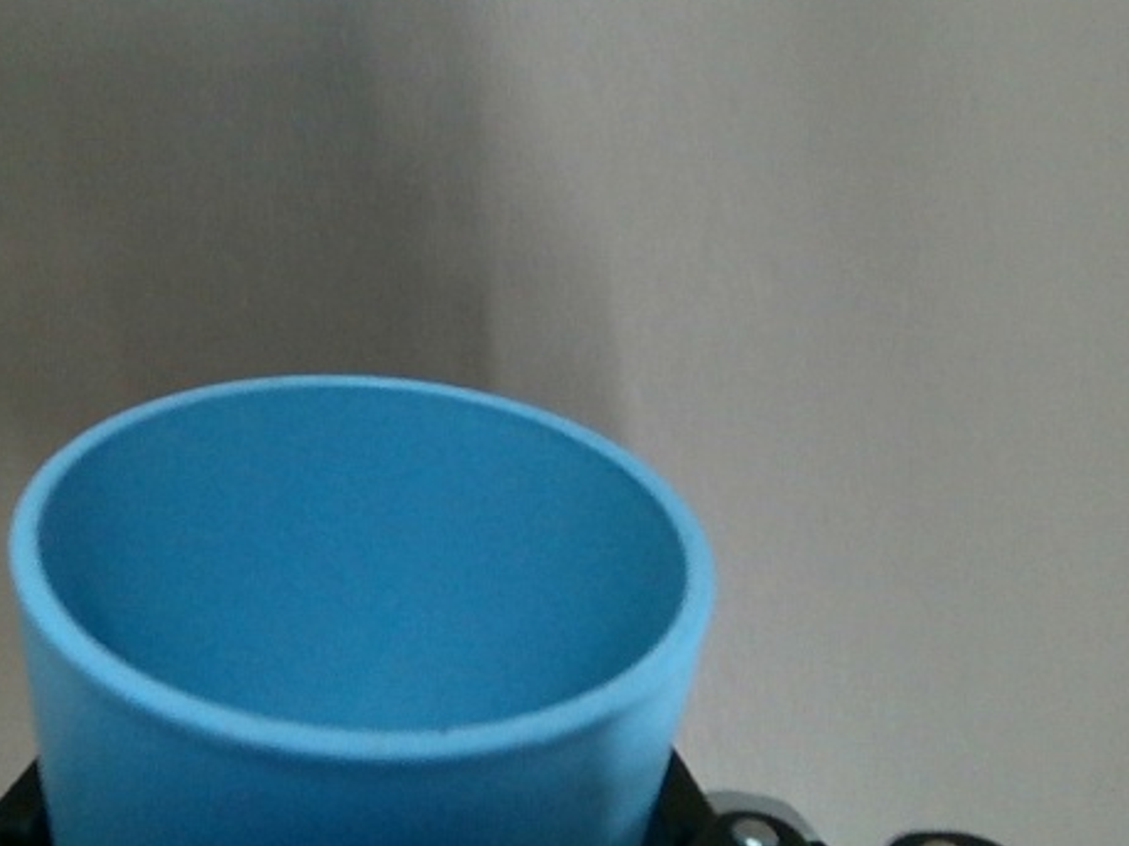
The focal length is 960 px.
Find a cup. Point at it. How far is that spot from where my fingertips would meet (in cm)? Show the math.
Where the fingertips would meet: pixel (364, 748), depth ≈ 16.4 cm
Cup: pixel (363, 632), depth ≈ 15.8 cm
Forward = object depth − fingertip depth = 15.8 − 16.4 = -0.6 cm
Right of the fingertips ≈ 0.0 cm
Down from the fingertips ≈ -2.1 cm
Total distance = √(forward² + right² + down²) = √((-0.6)² + 0.0² + (-2.1)²) = 2.2 cm
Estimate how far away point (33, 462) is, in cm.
20.2
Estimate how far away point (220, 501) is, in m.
0.144
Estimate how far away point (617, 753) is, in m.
0.097
